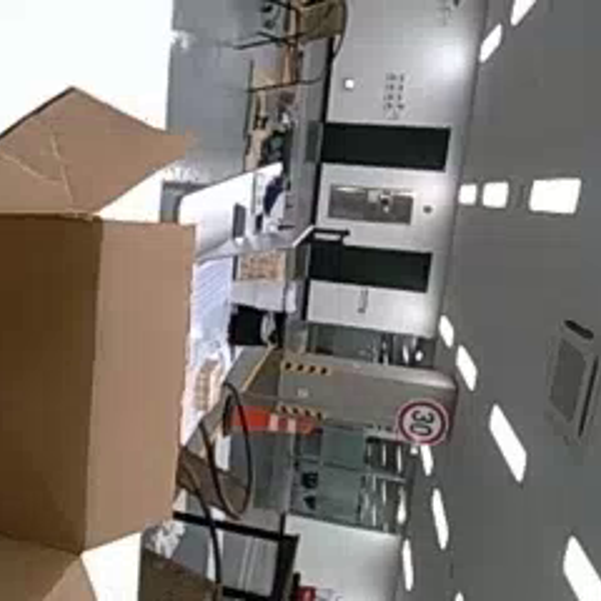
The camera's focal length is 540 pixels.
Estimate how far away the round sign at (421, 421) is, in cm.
477.4
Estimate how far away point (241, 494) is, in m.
2.250
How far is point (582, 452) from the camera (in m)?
3.782
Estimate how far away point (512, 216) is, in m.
6.319
